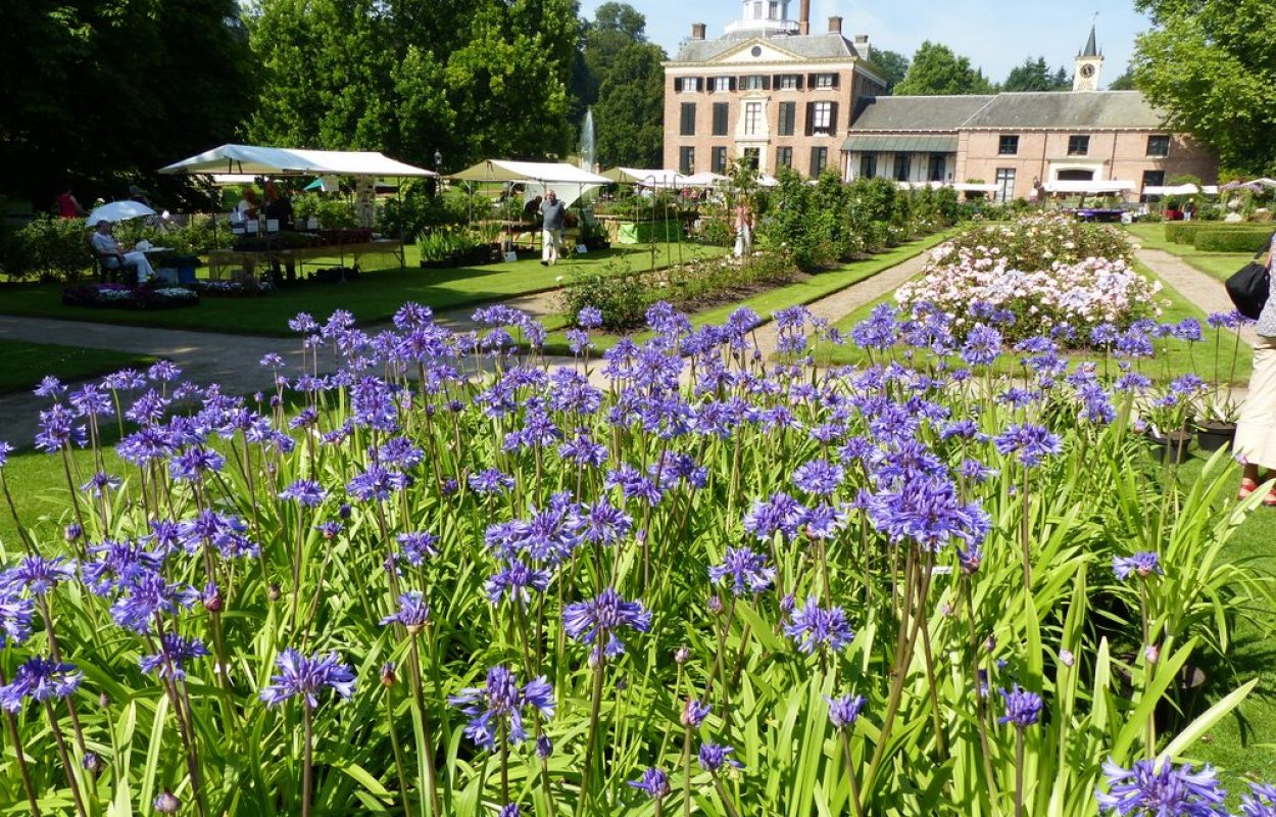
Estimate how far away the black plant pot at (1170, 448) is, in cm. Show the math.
Endpoints: (1148, 439), (1192, 439)
Actual span ≈ 31.2 cm
Span in pixels = 1192 - 1148 = 44 px
Focal length ≈ 920 px
Distance from the camera = focal length · actual span / span in pixels = 920 · 31.2 / 44 = 652.4 cm
